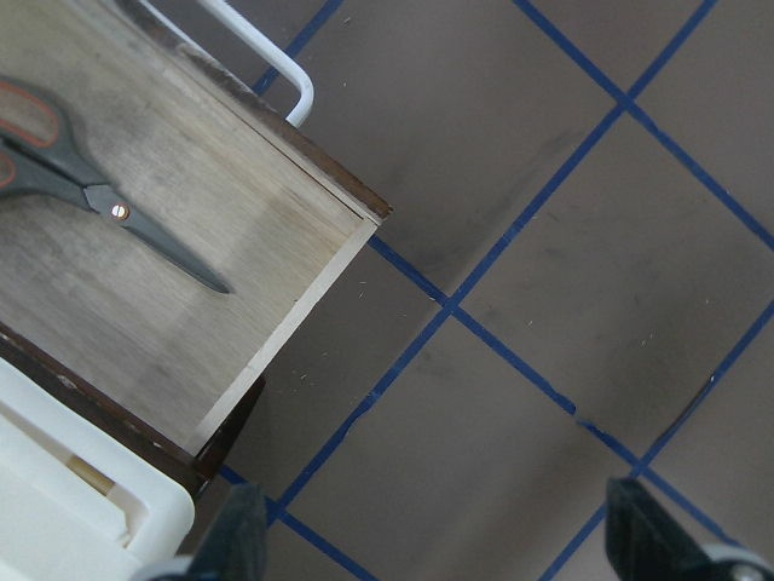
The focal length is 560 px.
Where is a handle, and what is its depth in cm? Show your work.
Pixel: (33, 121)
Edges: (35, 158), (64, 112)
Size in pixels = √((64 - 35)² + (158 - 112)²) = 54 px
Physical size ≈ 3.3 cm
Distance from the camera = focal length × physical size / size in pixels = 560 × 3.3 / 54 = 34.2 cm
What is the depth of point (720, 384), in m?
0.53
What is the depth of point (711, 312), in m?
0.52
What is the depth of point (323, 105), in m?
0.48
